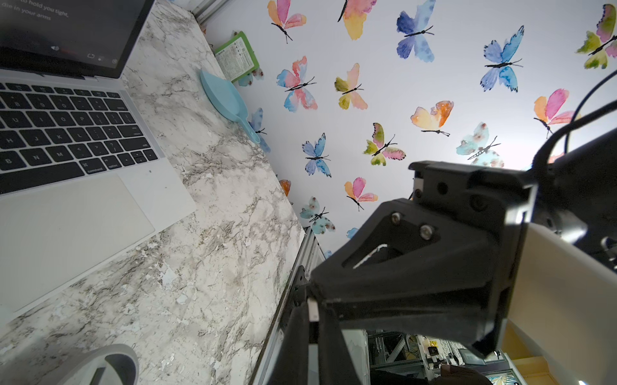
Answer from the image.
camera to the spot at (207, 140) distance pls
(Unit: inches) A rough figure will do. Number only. 19
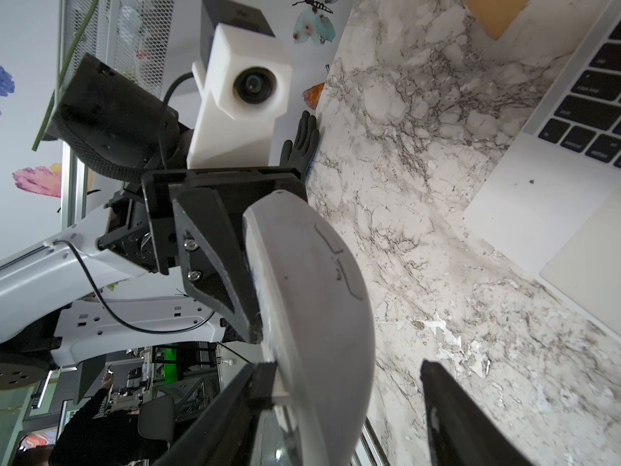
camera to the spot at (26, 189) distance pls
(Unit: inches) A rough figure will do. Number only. 21
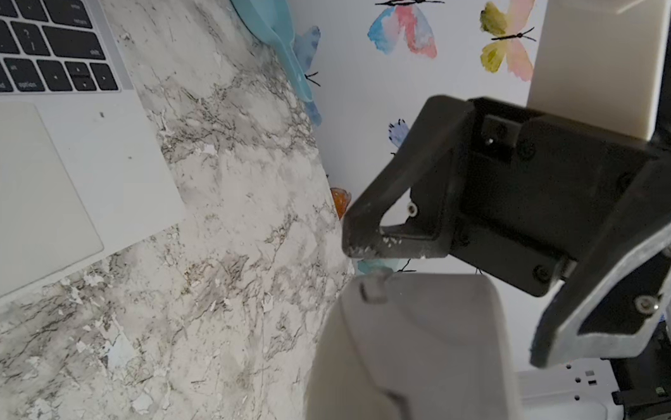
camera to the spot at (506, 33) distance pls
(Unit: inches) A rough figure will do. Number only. 26
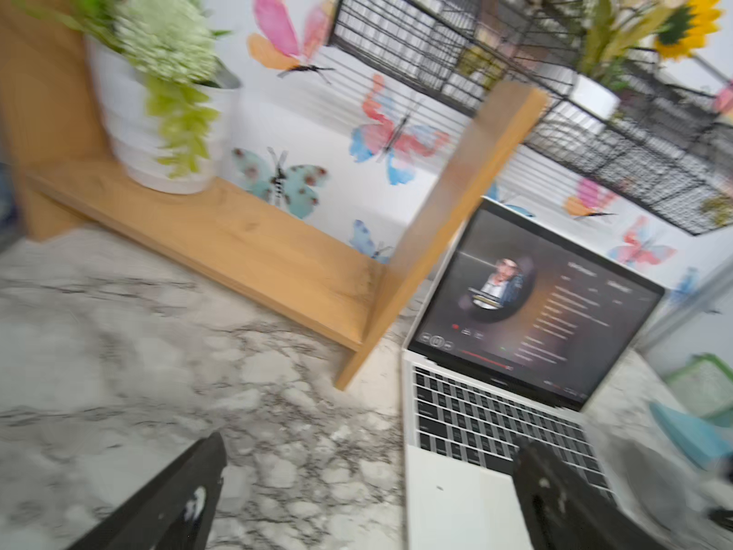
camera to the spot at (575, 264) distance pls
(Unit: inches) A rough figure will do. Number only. 15
